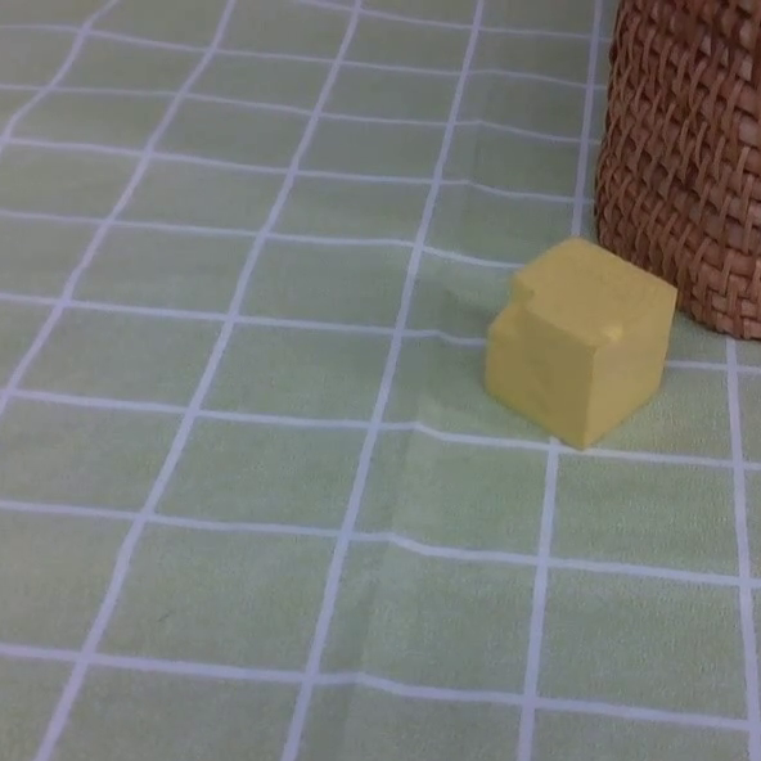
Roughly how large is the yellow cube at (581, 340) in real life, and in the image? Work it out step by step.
True size ≈ 4.8 cm
Edge pixels: (537, 425), (623, 260)
Size in the image = √((623 - 537)² + (425 - 260)²) = 186 px
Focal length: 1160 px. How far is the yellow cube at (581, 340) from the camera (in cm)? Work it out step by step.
Depth = focal length × true size / size in the image = 1160 × 4.8 / 186 = 29.9 cm
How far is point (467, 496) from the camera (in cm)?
28.8
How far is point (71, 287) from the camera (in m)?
0.338
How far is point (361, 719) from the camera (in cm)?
24.2
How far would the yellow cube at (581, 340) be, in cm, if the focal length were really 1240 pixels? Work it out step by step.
Depth = focal length × true size / size in the image = 1240 × 4.8 / 186 = 32.0 cm
